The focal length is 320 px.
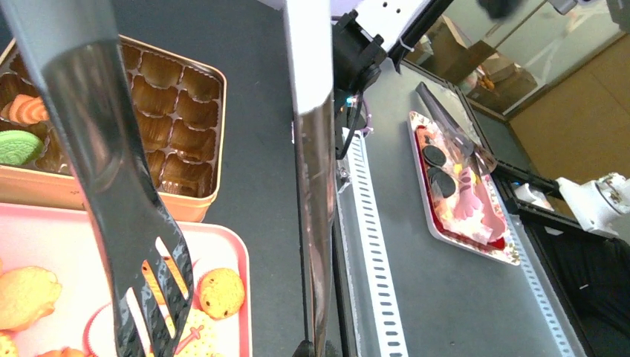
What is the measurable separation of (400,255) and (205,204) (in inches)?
10.84

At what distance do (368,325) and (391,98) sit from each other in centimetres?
47.6

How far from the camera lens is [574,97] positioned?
287.5 cm

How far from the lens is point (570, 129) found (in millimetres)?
2827

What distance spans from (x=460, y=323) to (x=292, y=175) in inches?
11.73

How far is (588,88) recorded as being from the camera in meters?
2.804

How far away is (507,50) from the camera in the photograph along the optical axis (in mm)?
2921

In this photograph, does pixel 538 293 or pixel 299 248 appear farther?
pixel 538 293

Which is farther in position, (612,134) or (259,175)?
(612,134)

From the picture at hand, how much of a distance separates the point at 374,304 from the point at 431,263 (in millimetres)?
134

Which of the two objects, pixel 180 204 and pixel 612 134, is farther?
pixel 612 134

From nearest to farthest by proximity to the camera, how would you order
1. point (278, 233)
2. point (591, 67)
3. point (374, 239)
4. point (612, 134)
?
point (278, 233) < point (374, 239) < point (612, 134) < point (591, 67)

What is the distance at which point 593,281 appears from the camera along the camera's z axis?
796 mm

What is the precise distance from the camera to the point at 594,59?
9.251 feet

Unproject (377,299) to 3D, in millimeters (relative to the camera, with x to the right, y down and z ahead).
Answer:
(70, 140, 381)

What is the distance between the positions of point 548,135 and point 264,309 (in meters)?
3.485

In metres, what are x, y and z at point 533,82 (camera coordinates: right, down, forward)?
(2.112, -0.964, 3.127)

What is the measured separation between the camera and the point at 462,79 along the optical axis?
9.887 feet

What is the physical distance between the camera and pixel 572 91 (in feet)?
9.533

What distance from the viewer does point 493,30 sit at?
2770 mm

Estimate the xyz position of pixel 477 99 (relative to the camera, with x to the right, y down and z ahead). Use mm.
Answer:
(1588, -811, 3198)

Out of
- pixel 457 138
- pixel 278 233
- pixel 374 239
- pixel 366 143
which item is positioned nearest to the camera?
pixel 278 233

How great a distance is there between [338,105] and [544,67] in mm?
3447
